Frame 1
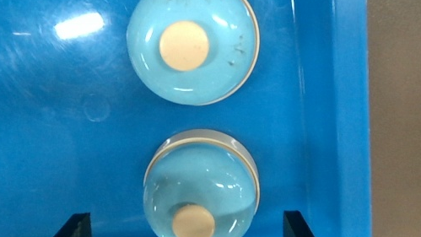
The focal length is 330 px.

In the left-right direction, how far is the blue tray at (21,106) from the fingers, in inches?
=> 3.8 in left
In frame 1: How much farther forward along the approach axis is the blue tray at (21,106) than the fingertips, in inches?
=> 1.2 in
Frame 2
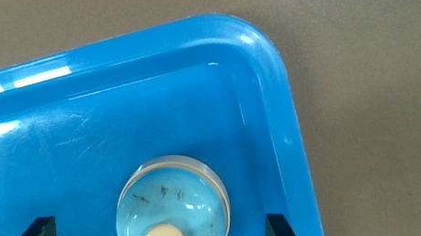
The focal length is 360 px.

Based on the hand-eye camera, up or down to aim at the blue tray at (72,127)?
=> up
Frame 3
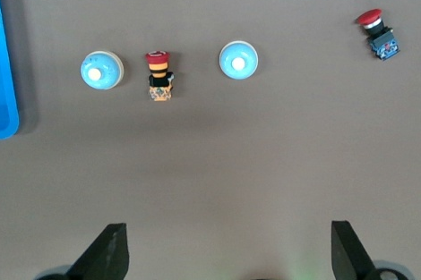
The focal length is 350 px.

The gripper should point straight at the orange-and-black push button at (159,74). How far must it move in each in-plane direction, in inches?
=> 5.3 in left / 2.3 in up
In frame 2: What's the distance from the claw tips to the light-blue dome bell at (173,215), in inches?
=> 0.4 in
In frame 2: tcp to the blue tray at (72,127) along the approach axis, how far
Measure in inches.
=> 2.1 in
